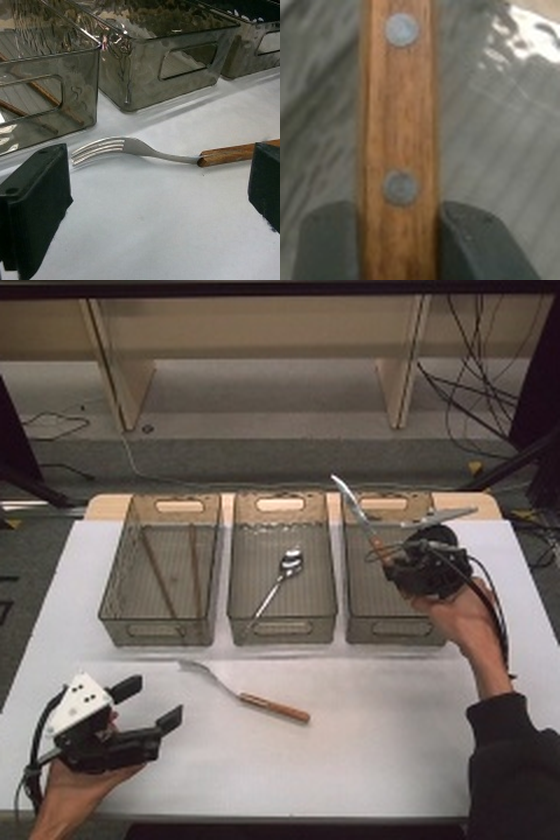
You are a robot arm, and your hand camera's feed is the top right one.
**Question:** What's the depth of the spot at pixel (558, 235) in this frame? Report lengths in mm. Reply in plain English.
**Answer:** The z-distance from the camera to the spot at pixel (558, 235) is 245 millimeters.

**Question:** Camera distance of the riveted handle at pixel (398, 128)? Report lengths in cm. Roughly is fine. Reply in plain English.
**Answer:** In camera coordinates, the riveted handle at pixel (398, 128) has a depth of 9 centimeters.

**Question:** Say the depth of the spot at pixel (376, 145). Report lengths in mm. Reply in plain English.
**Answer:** The range from the camera to the spot at pixel (376, 145) is 84 millimeters.

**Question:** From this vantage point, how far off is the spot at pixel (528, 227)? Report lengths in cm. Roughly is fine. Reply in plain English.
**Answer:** In this image, the depth of the spot at pixel (528, 227) is roughly 25 centimeters.

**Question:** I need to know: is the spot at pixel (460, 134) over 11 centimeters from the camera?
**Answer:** yep

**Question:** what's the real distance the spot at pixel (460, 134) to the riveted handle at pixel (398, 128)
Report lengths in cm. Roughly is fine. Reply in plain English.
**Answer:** The spot at pixel (460, 134) and the riveted handle at pixel (398, 128) are 18 centimeters apart.

